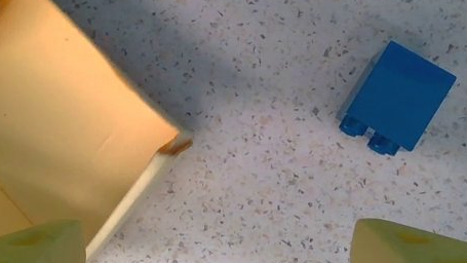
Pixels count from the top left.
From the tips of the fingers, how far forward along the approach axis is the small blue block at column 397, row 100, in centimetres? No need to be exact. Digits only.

9

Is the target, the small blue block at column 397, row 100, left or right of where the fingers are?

right

